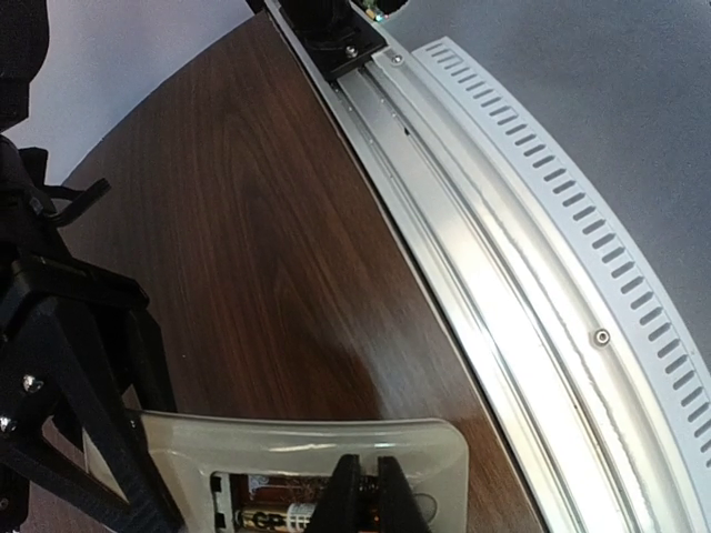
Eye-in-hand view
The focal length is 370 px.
### Suppose something hits the metal rail at [522, 278] on the side next to the white remote control at [289, 439]. Does the metal rail at [522, 278] move left or right in the image?
right

### Pushing the metal rail at [522, 278] from its left side in the image, would it travel toward the edge or the middle of the photo?
the edge

